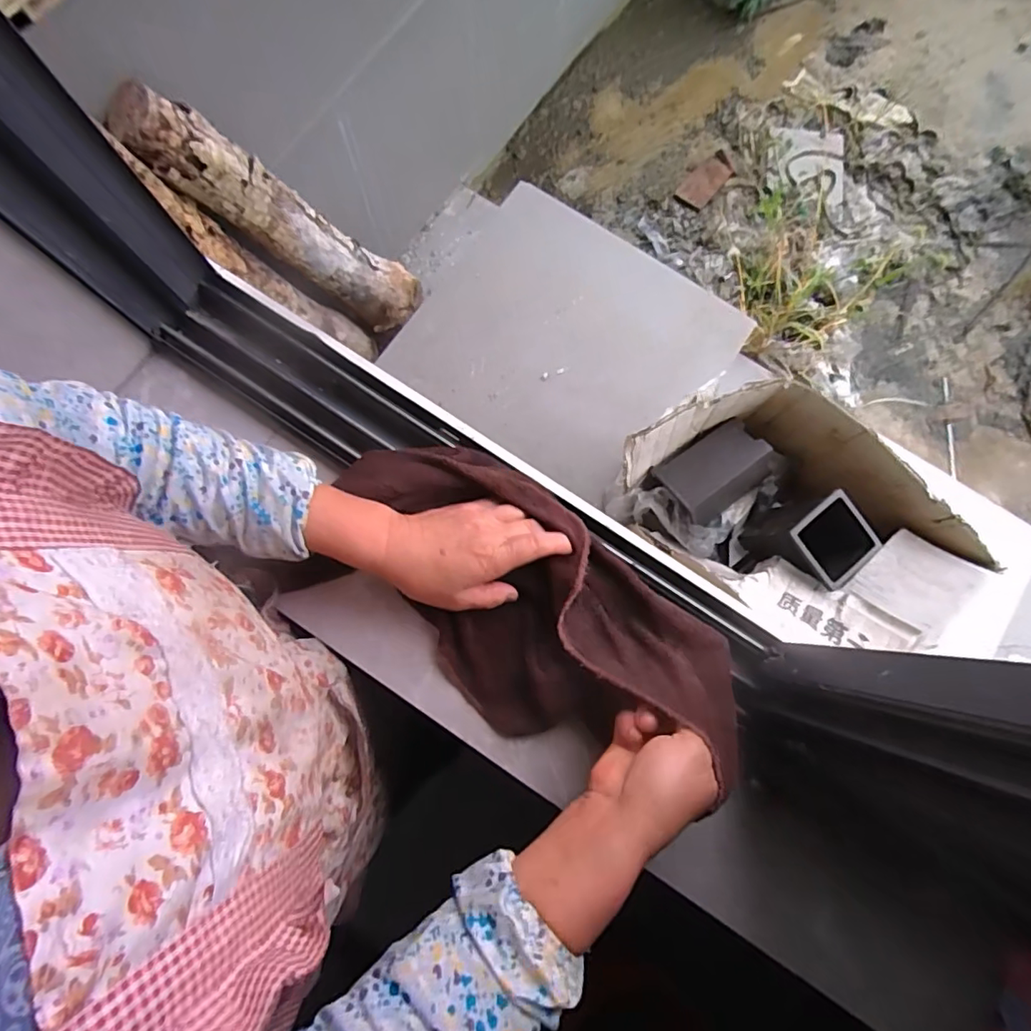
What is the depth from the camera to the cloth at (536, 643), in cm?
45.0
